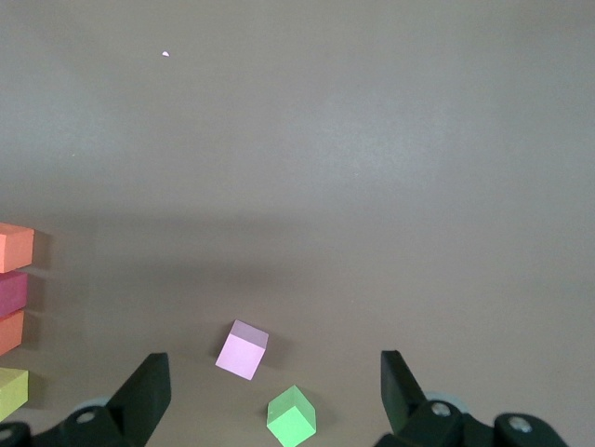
Q: How far apart, point to point, are the loose pink cube at pixel [242, 351] and the green cube at pixel [291, 417]?
Options: 0.140 meters | 0.065 meters
A: 0.140 meters
Q: How far apart, point to point, are the spot at pixel [327, 132] and the spot at pixel [337, 238]?
Options: 0.097 meters | 0.309 meters | 0.173 meters | 0.055 meters
A: 0.173 meters
Q: How far apart, point to point, are the spot at pixel [571, 367] and the spot at pixel [139, 90]?
Options: 0.213 meters | 0.429 meters | 0.866 meters
A: 0.866 meters
Q: How far apart, point to point, are the spot at pixel [520, 392] and the spot at pixel [448, 309]?
Options: 0.401 meters | 0.204 meters | 0.788 meters
A: 0.204 meters
Q: Tell me how far into the scene the green cube at pixel [291, 417] sits, measured from the camera.
Options: 0.587 meters | 0.966 meters
A: 0.587 meters
Q: distance from camera to the loose pink cube at pixel [242, 351]?
Options: 0.187 meters | 0.272 meters | 0.394 meters | 0.571 meters
A: 0.571 meters
Q: What's the z-distance of the spot at pixel [571, 367] from the camera?
Options: 1.048 meters | 0.622 meters | 0.219 meters | 0.370 meters
A: 0.622 meters
Q: depth of the spot at pixel [448, 309]
Options: 0.957 meters | 0.613 meters
A: 0.613 meters
